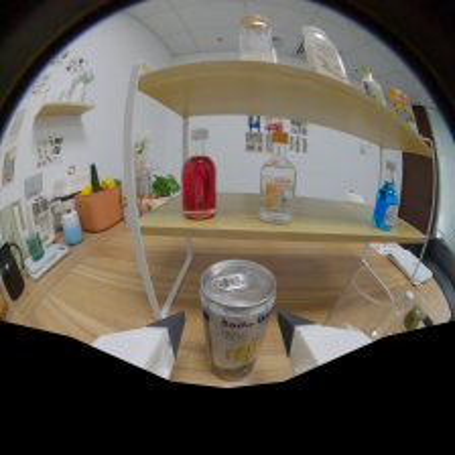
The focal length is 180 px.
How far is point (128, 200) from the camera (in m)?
0.162
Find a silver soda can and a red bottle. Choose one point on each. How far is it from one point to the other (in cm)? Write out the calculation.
Silver soda can: at (238, 297), depth: about 10.3 cm
Red bottle: at (200, 171), depth: about 17.3 cm
Difference across the image: about 10.6 cm
Depth difference = 17.3 - 10.3 = 7.0 cm
Total distance = sqrt(difference across the image^2 + depth difference^2) = sqrt(10.6^2 + 7.0^2) = 12.7 cm
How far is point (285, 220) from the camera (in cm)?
18.1
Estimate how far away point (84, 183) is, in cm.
56.0
